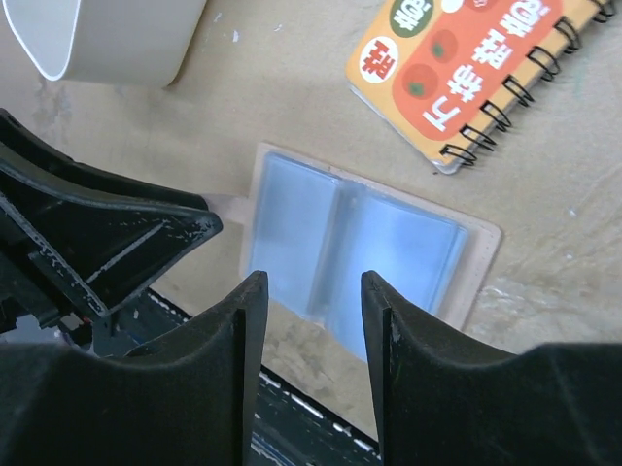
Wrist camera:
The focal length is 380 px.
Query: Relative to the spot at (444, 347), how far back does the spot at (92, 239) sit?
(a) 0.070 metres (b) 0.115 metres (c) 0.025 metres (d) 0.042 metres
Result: (b) 0.115 metres
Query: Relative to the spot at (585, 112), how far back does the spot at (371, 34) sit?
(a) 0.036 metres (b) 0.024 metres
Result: (a) 0.036 metres
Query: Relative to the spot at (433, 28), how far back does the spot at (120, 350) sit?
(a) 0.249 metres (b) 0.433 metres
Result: (a) 0.249 metres
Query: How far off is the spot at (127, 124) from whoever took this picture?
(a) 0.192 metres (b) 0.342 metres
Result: (b) 0.342 metres
